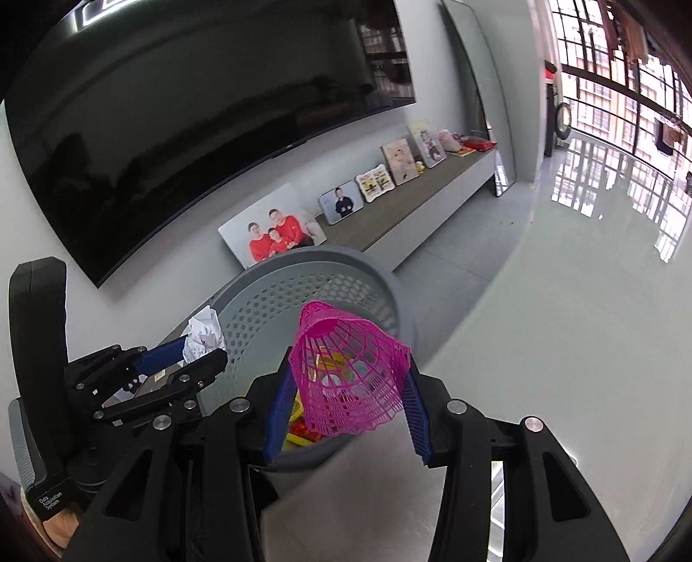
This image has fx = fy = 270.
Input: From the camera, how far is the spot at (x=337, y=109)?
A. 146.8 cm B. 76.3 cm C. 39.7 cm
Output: B.
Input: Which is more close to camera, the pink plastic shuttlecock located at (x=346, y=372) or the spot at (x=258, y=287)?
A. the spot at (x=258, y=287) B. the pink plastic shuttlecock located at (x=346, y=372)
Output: B.
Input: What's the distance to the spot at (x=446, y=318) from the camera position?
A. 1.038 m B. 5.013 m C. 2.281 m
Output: A.
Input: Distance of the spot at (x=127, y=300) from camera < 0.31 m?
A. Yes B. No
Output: B.
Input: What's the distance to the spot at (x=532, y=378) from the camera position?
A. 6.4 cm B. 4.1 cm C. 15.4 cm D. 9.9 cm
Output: C.
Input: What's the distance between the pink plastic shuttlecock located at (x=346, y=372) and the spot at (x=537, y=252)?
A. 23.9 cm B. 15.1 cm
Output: A.
